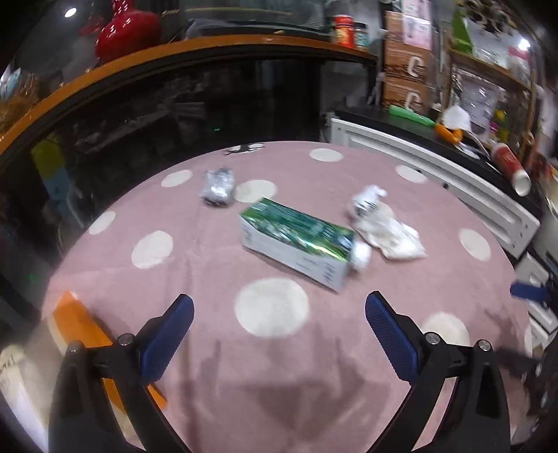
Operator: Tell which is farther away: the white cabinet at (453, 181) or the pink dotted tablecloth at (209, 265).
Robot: It's the white cabinet.
